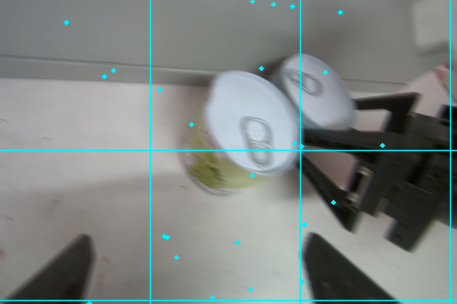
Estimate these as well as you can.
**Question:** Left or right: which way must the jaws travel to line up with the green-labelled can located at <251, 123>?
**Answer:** right

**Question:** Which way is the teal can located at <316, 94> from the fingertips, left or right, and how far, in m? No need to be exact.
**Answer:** right: 0.10 m

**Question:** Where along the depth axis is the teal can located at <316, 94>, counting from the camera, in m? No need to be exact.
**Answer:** 0.18 m

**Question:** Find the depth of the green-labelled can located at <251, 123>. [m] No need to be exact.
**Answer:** 0.15 m

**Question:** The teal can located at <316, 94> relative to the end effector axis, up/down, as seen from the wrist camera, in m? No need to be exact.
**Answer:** up: 0.03 m

